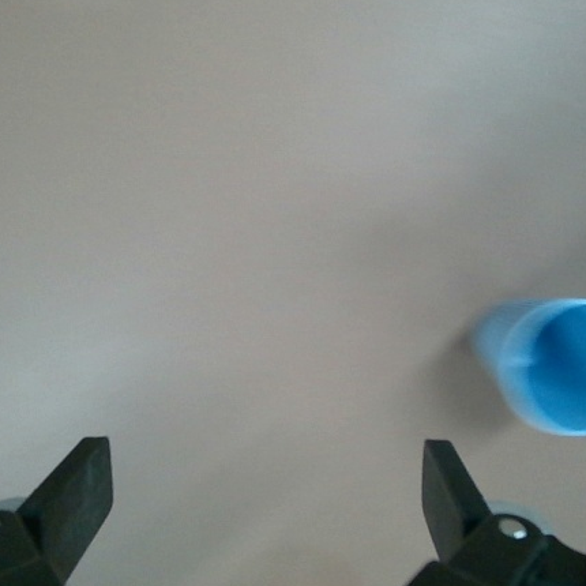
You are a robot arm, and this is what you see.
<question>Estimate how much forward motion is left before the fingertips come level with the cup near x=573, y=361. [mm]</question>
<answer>194mm in the pointing direction.</answer>
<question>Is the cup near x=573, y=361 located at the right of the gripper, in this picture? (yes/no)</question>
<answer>Yes.</answer>
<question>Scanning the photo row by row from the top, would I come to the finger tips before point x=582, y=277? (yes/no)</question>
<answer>No.</answer>
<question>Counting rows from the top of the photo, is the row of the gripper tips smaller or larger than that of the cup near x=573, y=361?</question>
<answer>The row number is larger for the gripper tips.</answer>
